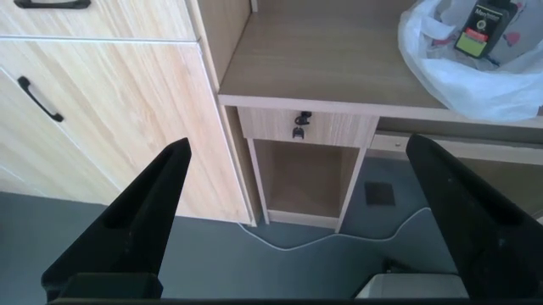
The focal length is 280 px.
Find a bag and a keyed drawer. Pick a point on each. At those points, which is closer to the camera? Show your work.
Bag: pixel (489, 88), depth ≈ 45.0 cm
Keyed drawer: pixel (336, 130), depth ≈ 60.6 cm
Depths: 45.0 < 60.6
Answer: bag
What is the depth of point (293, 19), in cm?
71.7
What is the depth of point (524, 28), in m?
0.57
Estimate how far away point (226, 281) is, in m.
1.02
